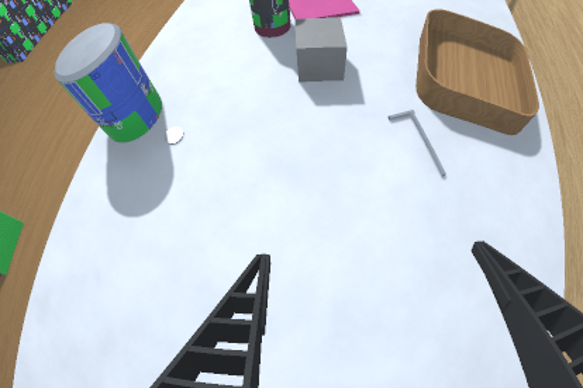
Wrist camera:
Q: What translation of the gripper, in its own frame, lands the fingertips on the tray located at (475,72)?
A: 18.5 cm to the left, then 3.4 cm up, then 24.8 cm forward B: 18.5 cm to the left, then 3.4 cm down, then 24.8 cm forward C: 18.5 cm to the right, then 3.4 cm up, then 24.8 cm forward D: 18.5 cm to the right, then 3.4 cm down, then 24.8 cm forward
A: C
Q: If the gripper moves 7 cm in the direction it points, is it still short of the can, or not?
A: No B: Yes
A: B
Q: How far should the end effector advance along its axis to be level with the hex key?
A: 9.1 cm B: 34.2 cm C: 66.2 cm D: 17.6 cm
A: D
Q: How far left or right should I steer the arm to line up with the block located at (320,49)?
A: 0.8 cm to the left
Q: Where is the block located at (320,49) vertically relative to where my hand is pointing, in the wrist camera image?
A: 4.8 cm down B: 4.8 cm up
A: B
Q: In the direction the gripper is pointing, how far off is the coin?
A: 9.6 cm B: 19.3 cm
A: B
